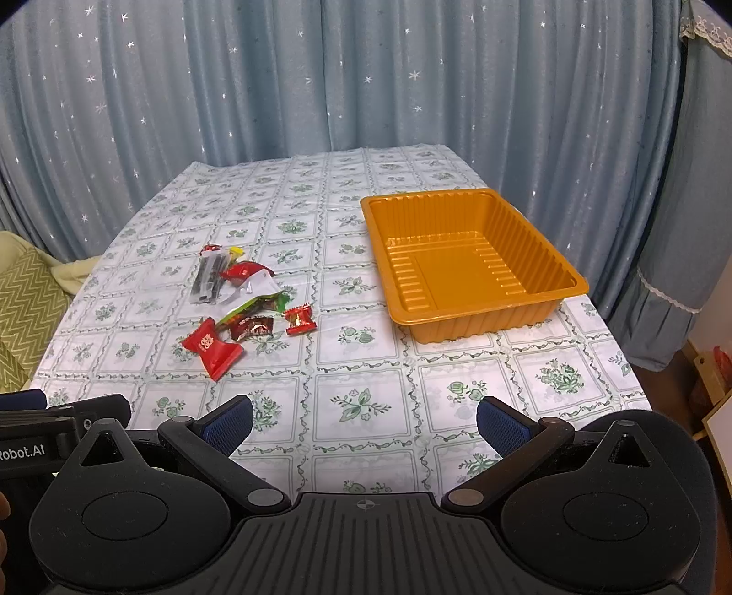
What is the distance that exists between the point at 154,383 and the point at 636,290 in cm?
151.4

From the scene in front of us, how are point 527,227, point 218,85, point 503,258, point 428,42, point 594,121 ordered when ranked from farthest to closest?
point 594,121 > point 218,85 > point 428,42 > point 503,258 > point 527,227

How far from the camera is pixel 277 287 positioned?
40.3cm

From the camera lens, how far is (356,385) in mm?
320

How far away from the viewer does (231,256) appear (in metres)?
0.50

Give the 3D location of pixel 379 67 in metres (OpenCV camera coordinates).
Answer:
(0.041, -0.697, 0.775)

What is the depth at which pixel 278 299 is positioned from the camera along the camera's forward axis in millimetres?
414

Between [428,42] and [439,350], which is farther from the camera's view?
[428,42]

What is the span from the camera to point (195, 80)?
716mm

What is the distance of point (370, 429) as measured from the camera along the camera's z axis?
0.931 ft

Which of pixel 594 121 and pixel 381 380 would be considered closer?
pixel 381 380

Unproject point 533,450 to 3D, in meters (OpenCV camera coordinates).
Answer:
(0.041, 0.032, 0.072)

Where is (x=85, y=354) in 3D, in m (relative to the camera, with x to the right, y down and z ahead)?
(-0.397, 0.053, 0.364)

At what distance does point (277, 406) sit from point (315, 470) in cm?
7.7

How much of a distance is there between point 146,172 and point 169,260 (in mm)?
641

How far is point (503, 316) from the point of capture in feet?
1.07

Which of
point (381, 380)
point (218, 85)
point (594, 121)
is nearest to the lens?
point (381, 380)

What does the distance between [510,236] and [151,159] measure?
105.3 centimetres

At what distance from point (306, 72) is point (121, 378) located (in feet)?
2.70

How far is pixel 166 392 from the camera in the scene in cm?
32.0

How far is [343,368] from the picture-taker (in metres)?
0.34

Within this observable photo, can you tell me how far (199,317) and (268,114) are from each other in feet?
2.48
